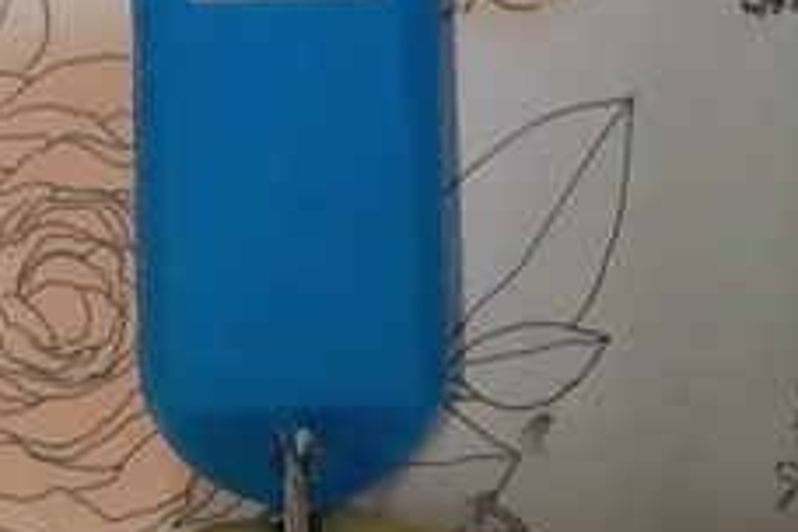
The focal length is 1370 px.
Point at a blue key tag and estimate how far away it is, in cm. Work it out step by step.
Pixel: (288, 169)
Endpoints: (133, 166), (448, 162)
Apparent size = √((448 − 133)² + (166 − 162)²) = 315 px
Real size ≈ 2.2 cm
Distance from the camera = focal length × real size / apparent size = 1370 × 2.2 / 315 = 9.6 cm
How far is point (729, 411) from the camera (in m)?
0.100
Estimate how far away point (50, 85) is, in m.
0.101
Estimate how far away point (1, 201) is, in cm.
10.2
